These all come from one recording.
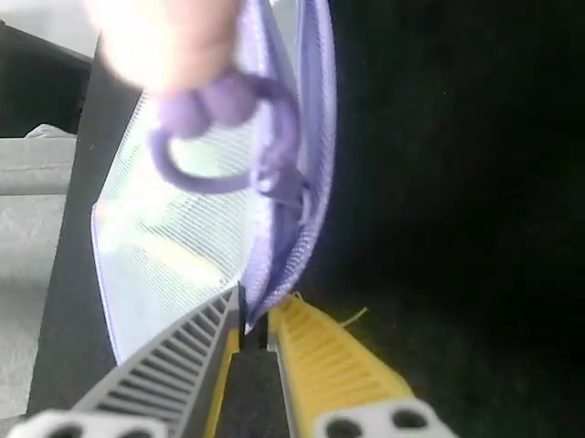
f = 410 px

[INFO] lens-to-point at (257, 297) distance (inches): 4.4
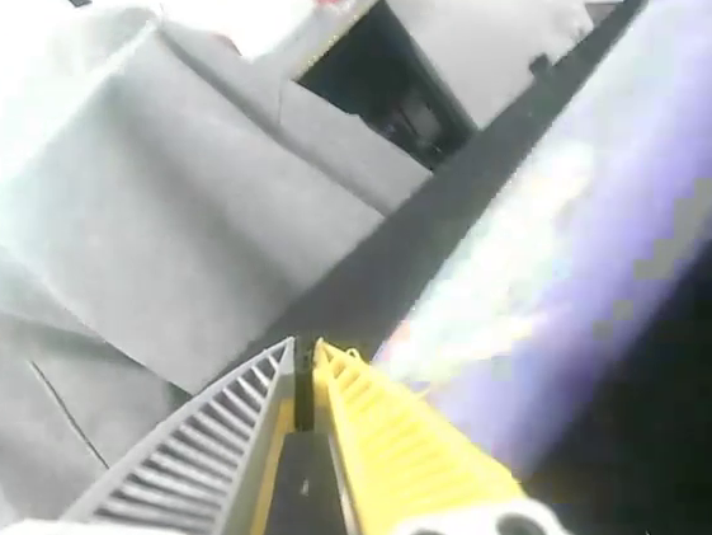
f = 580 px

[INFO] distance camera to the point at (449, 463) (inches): 3.4
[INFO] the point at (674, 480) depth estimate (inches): 7.4
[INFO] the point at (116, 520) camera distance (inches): 2.9
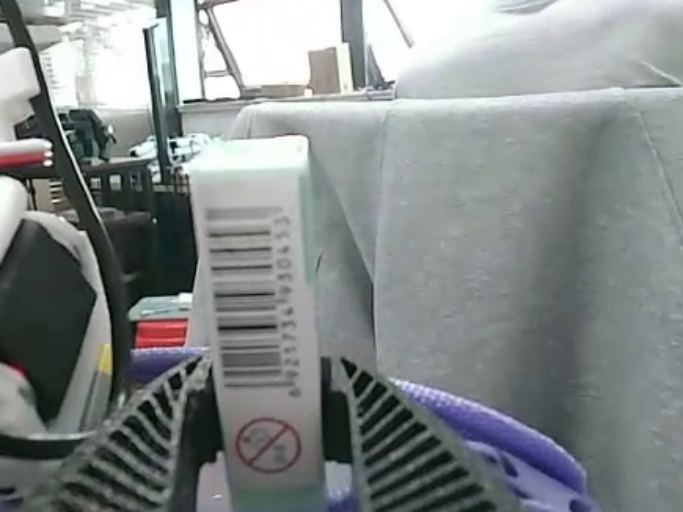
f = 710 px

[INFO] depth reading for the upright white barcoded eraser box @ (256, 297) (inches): 4.5
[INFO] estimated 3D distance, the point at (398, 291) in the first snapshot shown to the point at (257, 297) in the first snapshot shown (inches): 2.1
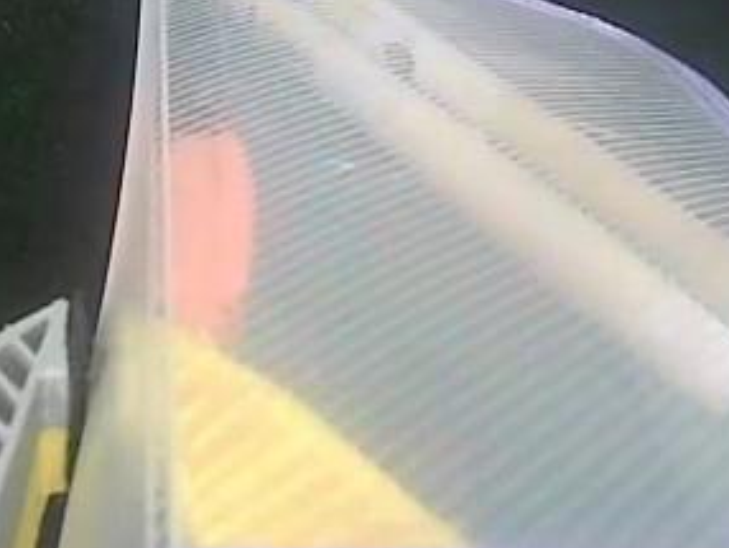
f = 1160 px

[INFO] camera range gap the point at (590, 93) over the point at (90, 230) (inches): 1.8
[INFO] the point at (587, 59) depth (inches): 11.2
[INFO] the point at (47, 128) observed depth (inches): 9.1
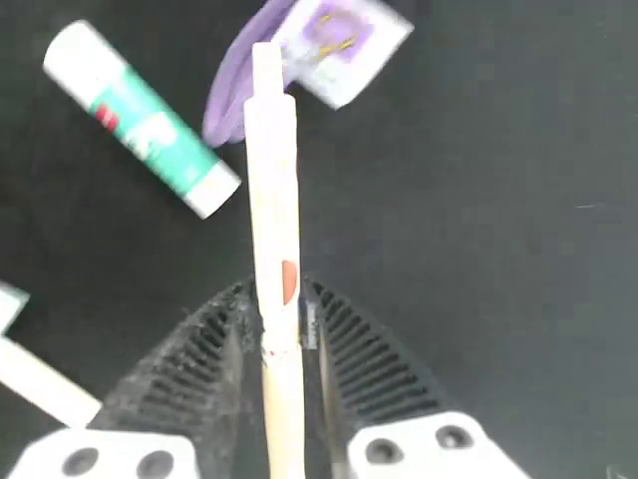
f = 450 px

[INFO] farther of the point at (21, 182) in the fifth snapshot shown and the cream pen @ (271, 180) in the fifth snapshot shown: point at (21, 182) in the fifth snapshot shown
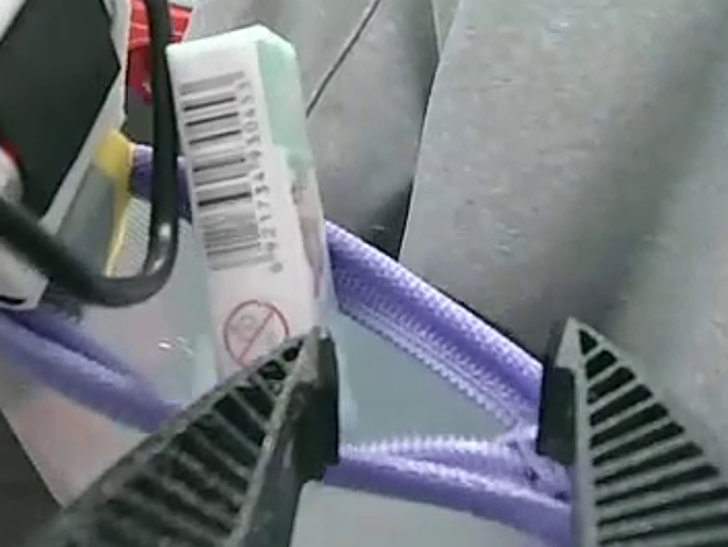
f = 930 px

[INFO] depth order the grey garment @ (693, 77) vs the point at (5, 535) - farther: grey garment @ (693, 77)
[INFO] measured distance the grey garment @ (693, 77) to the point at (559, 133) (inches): 3.2
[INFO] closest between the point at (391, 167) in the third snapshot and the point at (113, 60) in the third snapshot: point at (391, 167) in the third snapshot
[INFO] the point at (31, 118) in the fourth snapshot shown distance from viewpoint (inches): 9.0
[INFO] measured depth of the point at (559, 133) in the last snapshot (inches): 21.4
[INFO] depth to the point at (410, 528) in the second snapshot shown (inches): 2.8
